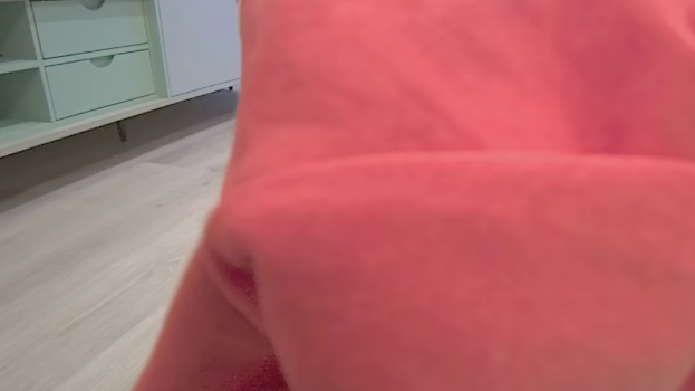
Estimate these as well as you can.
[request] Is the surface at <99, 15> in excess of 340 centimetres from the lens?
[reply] no
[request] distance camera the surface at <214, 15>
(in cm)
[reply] about 211.3 centimetres
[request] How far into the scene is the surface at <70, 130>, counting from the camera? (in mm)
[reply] about 1604 millimetres
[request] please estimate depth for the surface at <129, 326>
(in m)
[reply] about 1.087 metres
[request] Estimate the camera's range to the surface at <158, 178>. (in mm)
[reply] about 1789 millimetres
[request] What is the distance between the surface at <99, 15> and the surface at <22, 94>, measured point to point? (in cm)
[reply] about 28.0 centimetres
